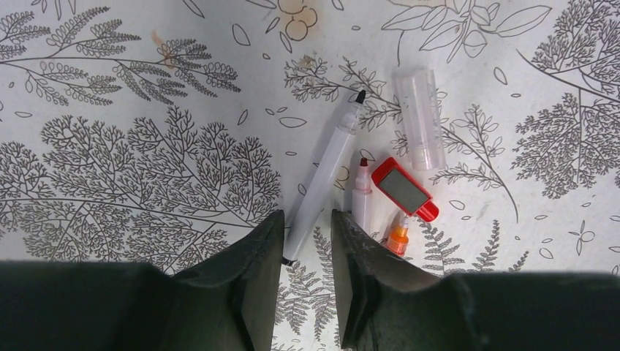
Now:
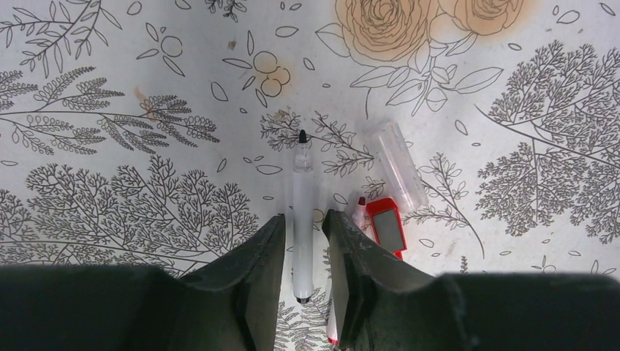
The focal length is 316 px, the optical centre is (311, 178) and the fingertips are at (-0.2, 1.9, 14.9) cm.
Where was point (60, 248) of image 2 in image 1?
[76, 206]
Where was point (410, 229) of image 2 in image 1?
[440, 189]
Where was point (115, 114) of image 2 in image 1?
[132, 60]
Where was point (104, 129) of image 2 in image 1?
[119, 77]
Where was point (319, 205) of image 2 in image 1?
[344, 162]
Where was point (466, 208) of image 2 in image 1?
[501, 166]
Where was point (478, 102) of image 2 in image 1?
[521, 47]
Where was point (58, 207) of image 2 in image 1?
[73, 162]
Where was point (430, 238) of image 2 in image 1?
[461, 199]
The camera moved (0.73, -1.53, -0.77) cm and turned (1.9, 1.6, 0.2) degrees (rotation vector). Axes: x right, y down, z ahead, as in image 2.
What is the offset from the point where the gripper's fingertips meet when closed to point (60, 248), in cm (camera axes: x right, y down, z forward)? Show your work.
Match in image 1: (76, 206)
Lens distortion: small
Without the rotation = (76, 206) rotated by (-1.9, -1.6, -0.2) degrees = (61, 218)
Parallax in y = 218 − 248 = -30 px
Pixels from centre = 218 − 178 = 40 px
Depth = (focal length × move down − pixels from centre × move ahead) / parallax = (316 × (-1.53) − 40 × (-0.77)) / (-30) = (-483.48 − (-30.8)) / (-30) = -452.68 / (-30) = 15.1 cm
Right of the camera ≈ -12.2 cm
Down from the camera ≈ 3.4 cm
From the fingertips = (right, down, depth) − fingertips = (-12.2, 3.4, 15.1) − (-0.2, 1.9, 14.9) = (-12.0, 1.5, 0.2) cm
Between the fingers? no
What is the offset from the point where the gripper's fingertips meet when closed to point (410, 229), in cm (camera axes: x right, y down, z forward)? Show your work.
Match in image 1: (440, 189)
Lens distortion: small
Without the rotation = (440, 189) rotated by (-1.9, -1.6, -0.2) degrees = (430, 199)
Parallax in y = 199 − 229 = -30 px
Pixels from centre = 199 − 178 = 21 px
Depth = (focal length × move down − pixels from centre × move ahead) / parallax = (316 × (-1.53) − 21 × (-0.77)) / (-30) = (-483.48 − (-16.17)) / (-30) = -467.31 / (-30) = 15.6 cm
Right of the camera = (x − centre x) × depth / focal length = (410 − 311) × 15.6 / 316 = 4.9 cm
Down from the camera = (y − centre y) × depth / focal length = (229 − 178) × 15.6 / 316 = 2.5 cm
From the fingertips = (right, down, depth) − fingertips = (4.9, 2.5, 15.6) − (-0.2, 1.9, 14.9) = (5.1, 0.6, 0.7) cm
Between the fingers? no
